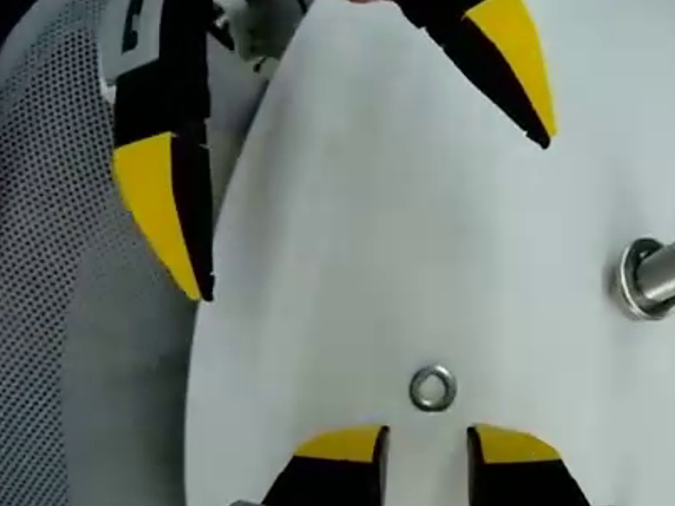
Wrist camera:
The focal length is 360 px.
[request] When you look at this picture and think about how far things are from the camera, which would you say is nearer, the point at (563, 413) or the point at (322, 74)?
A. the point at (322, 74)
B. the point at (563, 413)
[reply] B
[request] Between the point at (563, 413) and the washer located at (431, 391), how far is it?
A. 2.9 centimeters
B. 5.8 centimeters
C. 11.8 centimeters
[reply] B
[request] How much farther into the scene does the point at (360, 312) lie than the point at (176, 272)?
A. 3.3 centimeters
B. 19.5 centimeters
C. 10.8 centimeters
D. 6.0 centimeters
[reply] D
[request] What's the z-distance of the point at (471, 292) from the camera?
A. 7.7 centimeters
B. 14.2 centimeters
[reply] B
[request] Say the depth of the washer located at (431, 391).
A. 8.7 centimeters
B. 13.3 centimeters
C. 31.4 centimeters
D. 20.5 centimeters
[reply] B
[request] What depth would a depth sensor at the camera report for the point at (245, 71)?
A. 55.6 centimeters
B. 12.9 centimeters
C. 34.1 centimeters
D. 21.0 centimeters
[reply] D
[request] For this image, determine the depth of the point at (650, 175).
A. 13.3 centimeters
B. 23.6 centimeters
C. 41.8 centimeters
[reply] A
